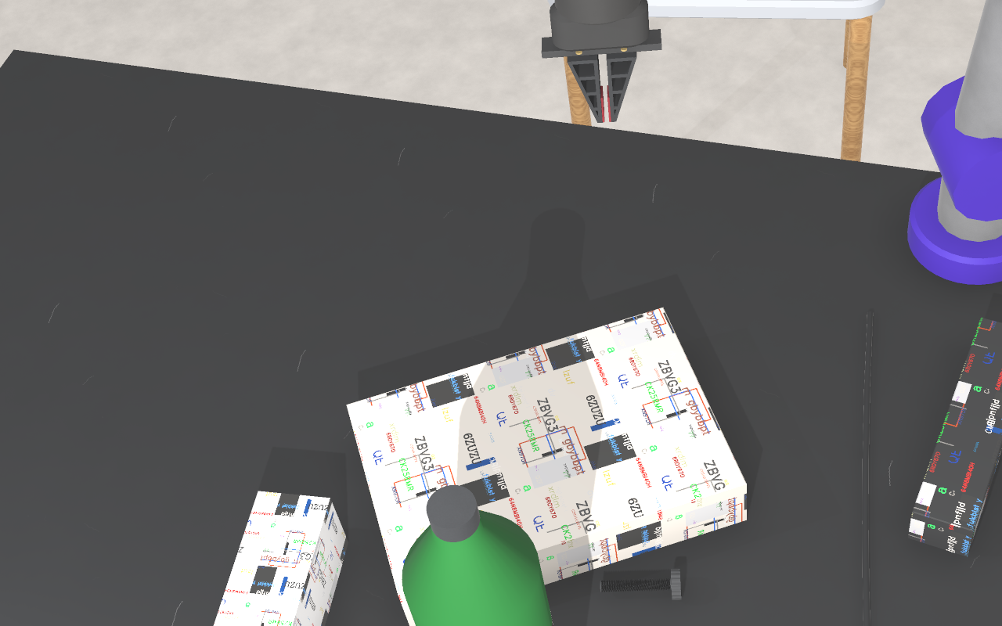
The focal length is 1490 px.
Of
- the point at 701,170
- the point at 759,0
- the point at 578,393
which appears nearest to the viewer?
the point at 578,393

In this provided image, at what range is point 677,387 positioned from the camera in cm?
122.6

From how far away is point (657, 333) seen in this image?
1264mm

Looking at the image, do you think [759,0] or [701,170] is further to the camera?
[759,0]

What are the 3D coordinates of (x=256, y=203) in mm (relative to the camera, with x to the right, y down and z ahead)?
(-247, -110, 1503)

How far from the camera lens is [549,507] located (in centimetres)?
117.1

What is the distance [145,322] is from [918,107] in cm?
143.2

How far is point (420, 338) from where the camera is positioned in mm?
1366

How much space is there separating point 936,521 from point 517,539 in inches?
15.14

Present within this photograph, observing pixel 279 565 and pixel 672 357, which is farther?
pixel 672 357

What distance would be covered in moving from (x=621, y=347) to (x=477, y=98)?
1.336 meters

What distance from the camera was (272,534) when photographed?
46.03 inches

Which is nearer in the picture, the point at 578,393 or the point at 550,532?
the point at 550,532

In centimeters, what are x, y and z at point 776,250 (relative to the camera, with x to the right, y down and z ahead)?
(25.4, -5.7, 137.7)

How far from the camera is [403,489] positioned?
119.9cm

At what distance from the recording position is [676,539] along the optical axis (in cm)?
119.5

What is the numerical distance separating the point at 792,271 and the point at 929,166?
3.411 ft

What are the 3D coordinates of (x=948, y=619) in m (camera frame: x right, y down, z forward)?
(0.339, 0.232, 1.128)

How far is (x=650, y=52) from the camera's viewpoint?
2547 millimetres

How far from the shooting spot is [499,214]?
1.451 m

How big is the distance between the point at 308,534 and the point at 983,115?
2.083 feet

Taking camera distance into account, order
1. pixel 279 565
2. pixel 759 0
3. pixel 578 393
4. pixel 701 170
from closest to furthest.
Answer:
pixel 279 565 < pixel 578 393 < pixel 701 170 < pixel 759 0

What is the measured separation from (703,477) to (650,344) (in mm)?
139
